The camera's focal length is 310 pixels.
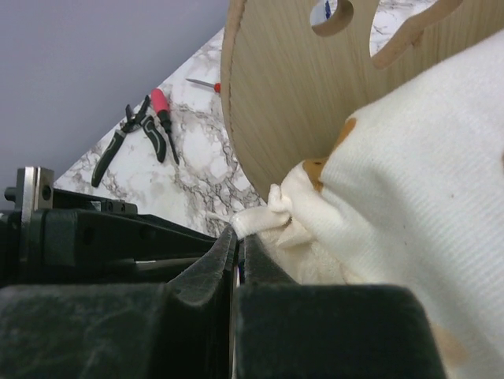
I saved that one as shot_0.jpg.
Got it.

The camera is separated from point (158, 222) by 21 centimetres.
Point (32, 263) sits 11 centimetres from the camera.
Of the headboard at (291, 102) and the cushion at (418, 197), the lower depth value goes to the cushion.
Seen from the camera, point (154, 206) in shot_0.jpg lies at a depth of 39 centimetres.
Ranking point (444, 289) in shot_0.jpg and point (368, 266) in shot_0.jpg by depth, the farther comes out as point (368, 266) in shot_0.jpg.
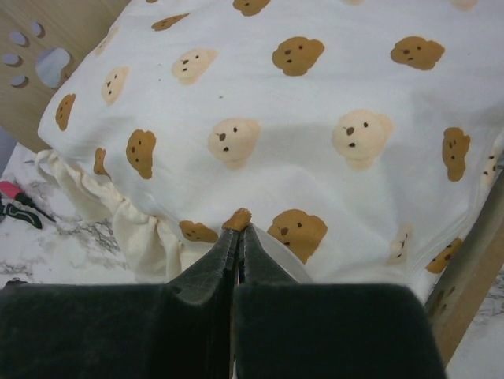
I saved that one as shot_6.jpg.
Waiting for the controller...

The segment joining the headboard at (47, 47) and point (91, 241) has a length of 28 centimetres.
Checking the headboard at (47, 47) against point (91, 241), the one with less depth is the headboard at (47, 47).
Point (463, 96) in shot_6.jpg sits 21 centimetres from the camera.
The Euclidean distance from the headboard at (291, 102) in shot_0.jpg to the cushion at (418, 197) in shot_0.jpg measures 8 centimetres.
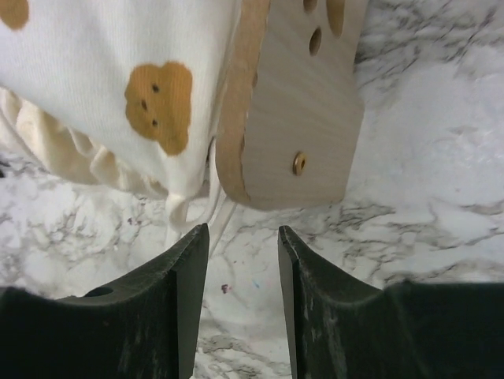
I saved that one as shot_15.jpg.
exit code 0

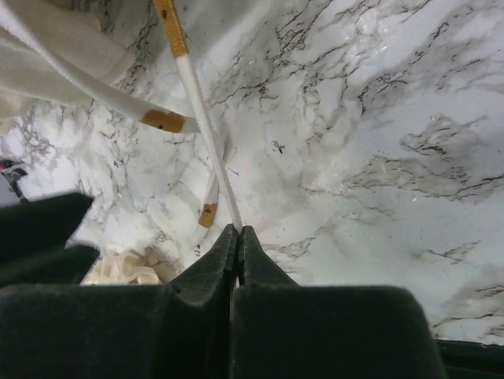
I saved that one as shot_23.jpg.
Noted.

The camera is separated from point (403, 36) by 14 centimetres.
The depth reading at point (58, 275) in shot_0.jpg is 12 centimetres.
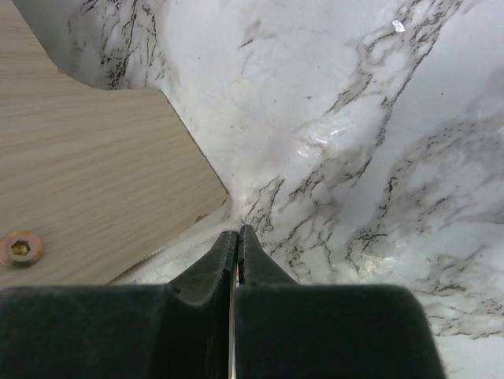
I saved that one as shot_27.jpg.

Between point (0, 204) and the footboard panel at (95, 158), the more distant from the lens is the footboard panel at (95, 158).
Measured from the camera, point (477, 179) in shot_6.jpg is 24 centimetres away.
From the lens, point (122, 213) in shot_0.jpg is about 19 centimetres away.
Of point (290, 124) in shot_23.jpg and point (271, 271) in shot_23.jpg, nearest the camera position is point (271, 271) in shot_23.jpg.
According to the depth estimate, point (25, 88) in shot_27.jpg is 12 centimetres from the camera.
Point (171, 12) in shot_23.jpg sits 12 centimetres from the camera.
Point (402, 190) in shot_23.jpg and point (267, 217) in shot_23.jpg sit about 10 centimetres from each other.
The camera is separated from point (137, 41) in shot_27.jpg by 17 centimetres.
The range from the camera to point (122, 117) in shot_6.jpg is 26 centimetres.
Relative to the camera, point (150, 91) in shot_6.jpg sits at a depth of 25 centimetres.
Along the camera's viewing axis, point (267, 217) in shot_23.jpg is 24 centimetres out.
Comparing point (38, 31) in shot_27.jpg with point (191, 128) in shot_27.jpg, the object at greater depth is point (38, 31) in shot_27.jpg.
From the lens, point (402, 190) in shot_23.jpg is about 17 centimetres away.
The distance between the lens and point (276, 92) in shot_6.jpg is 22 centimetres.
